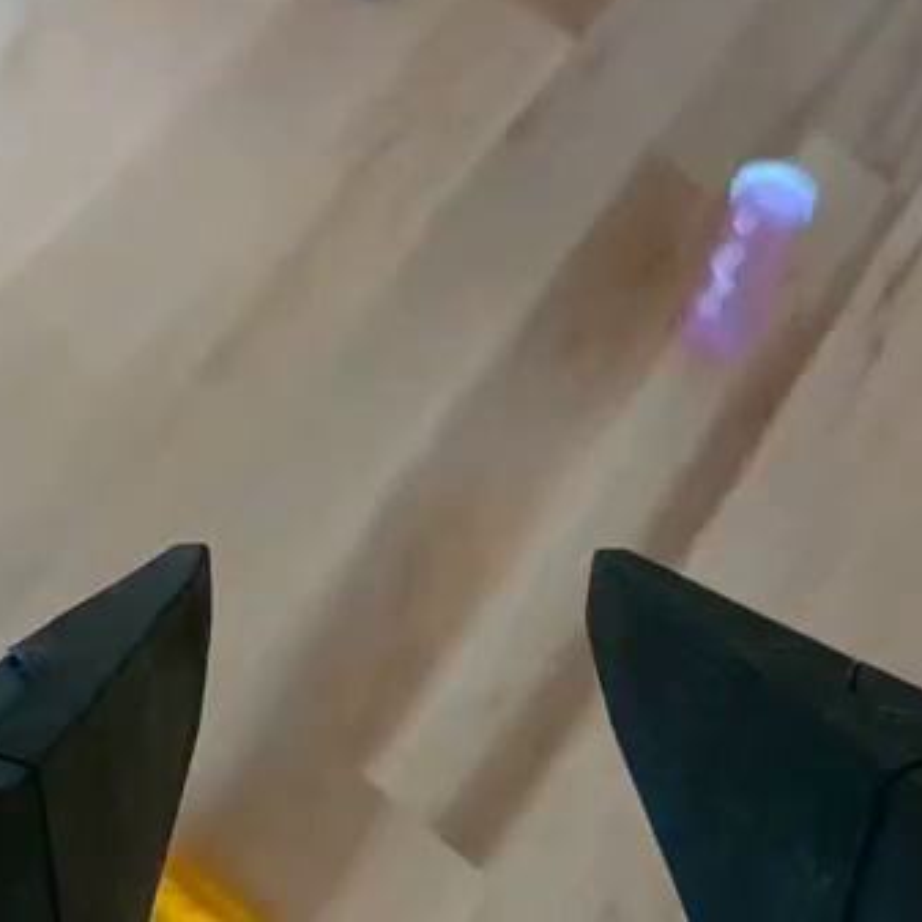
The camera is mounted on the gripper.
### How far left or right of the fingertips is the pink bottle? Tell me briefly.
My estimate is 13.7 cm to the right.

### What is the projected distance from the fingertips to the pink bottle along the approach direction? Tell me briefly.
I'd say 21.0 cm.

